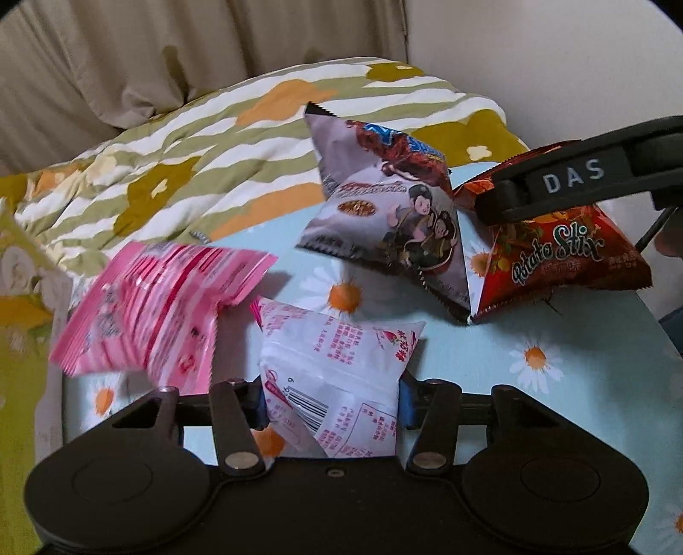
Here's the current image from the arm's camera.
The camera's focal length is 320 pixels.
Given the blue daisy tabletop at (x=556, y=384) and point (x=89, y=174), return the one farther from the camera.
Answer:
point (x=89, y=174)
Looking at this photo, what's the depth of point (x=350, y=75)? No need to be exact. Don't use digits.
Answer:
seventy-seven centimetres
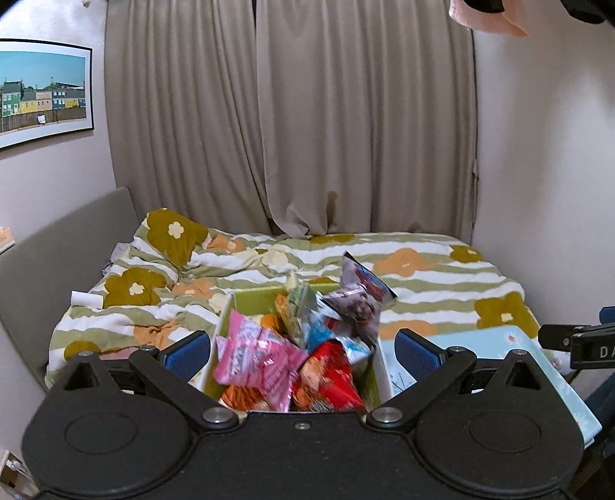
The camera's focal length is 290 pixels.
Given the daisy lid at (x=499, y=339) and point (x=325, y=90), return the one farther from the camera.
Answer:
point (x=325, y=90)
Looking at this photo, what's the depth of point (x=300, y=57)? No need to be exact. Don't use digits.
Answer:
one hundred twelve centimetres
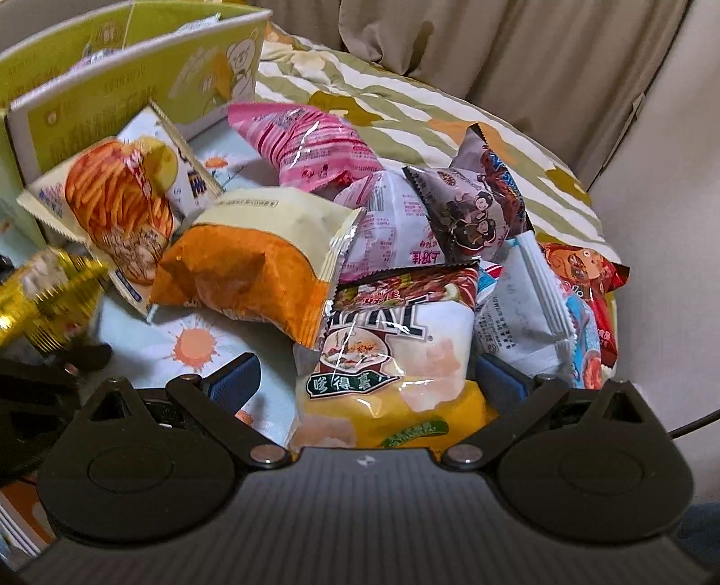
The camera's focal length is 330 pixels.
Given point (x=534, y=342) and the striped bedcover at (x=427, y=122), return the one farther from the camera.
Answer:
the striped bedcover at (x=427, y=122)
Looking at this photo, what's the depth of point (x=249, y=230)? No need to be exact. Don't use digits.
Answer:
fifteen centimetres
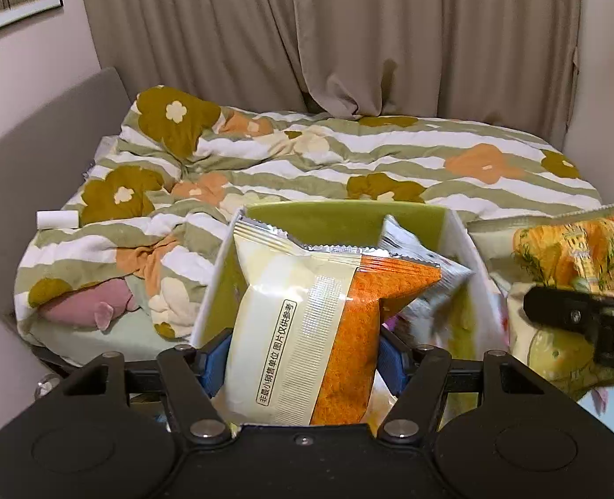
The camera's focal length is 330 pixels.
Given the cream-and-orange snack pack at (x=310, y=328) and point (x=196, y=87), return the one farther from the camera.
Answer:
point (x=196, y=87)
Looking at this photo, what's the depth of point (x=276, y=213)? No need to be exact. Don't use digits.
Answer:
thirty-six centimetres
